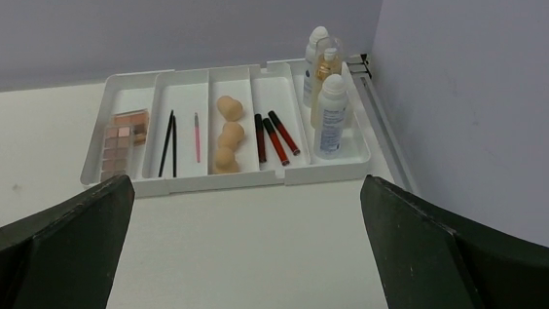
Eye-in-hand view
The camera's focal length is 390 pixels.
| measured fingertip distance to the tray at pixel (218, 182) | 45 centimeters |
